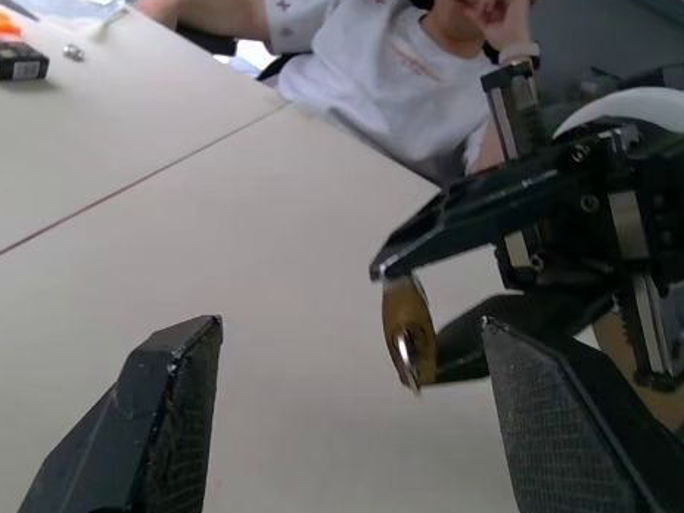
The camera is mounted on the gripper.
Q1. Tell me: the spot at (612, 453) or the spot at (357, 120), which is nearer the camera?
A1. The spot at (612, 453).

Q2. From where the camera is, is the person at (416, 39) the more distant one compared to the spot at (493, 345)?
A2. Yes.

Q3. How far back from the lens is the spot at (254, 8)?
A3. 100 cm.

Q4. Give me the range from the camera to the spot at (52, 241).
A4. 29 cm.

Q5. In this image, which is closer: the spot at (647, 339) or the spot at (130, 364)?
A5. The spot at (130, 364).

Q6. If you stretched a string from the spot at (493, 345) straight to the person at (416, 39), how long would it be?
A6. 100 cm.

